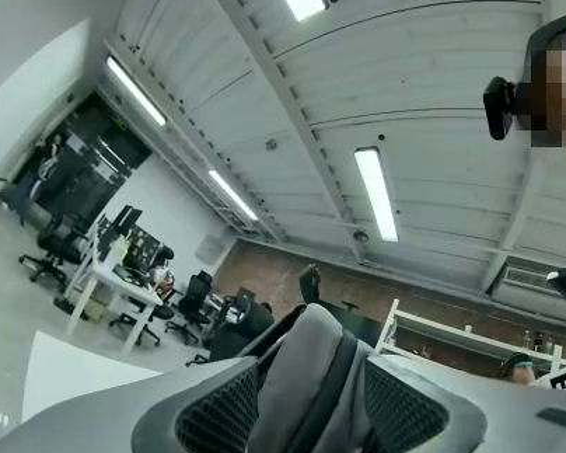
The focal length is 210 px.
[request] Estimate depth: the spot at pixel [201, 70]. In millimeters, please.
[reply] 2322 mm
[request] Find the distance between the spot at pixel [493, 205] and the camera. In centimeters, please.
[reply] 152.3 cm
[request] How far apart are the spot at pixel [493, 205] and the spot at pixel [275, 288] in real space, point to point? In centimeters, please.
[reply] 388.5 cm
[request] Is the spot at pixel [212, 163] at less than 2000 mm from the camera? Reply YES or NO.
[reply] NO
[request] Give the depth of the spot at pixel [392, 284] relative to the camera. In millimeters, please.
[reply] 3147 mm
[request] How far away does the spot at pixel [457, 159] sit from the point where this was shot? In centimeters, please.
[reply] 150.2 cm
